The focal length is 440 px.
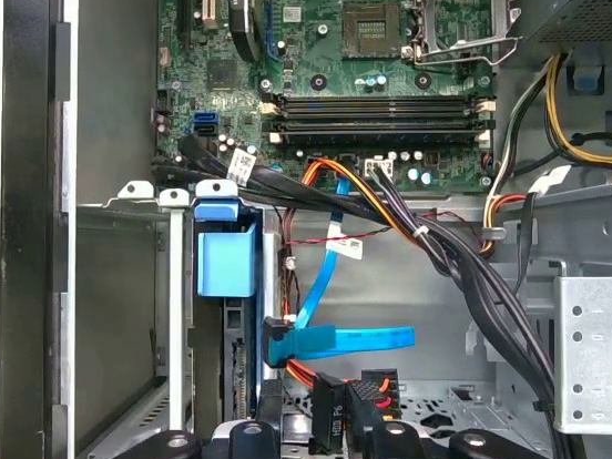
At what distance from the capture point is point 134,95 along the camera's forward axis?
27.8cm

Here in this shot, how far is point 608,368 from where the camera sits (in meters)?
0.171

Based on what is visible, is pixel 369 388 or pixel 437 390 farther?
pixel 437 390

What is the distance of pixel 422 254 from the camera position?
33.4 centimetres

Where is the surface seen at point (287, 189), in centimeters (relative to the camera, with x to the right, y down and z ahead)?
(-1.1, -2.3, 25.3)

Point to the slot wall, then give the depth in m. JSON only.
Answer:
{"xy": [174, 325], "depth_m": 0.181}

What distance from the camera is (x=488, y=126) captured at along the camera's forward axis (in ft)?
0.977

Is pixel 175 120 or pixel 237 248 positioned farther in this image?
pixel 175 120

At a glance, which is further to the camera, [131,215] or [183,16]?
[183,16]

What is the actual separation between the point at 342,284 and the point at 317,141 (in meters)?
0.108

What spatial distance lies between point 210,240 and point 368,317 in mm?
188

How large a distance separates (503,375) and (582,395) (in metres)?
0.143

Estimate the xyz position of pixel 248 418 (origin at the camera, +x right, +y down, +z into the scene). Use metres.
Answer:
(-0.024, 0.080, 0.184)

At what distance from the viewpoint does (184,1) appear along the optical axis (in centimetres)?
31.6

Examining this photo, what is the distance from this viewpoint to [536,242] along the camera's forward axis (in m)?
0.260

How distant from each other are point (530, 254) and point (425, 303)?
0.297 ft

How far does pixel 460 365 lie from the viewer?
0.331 m

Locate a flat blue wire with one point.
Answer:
(350,338)

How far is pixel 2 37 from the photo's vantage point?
0.165 metres
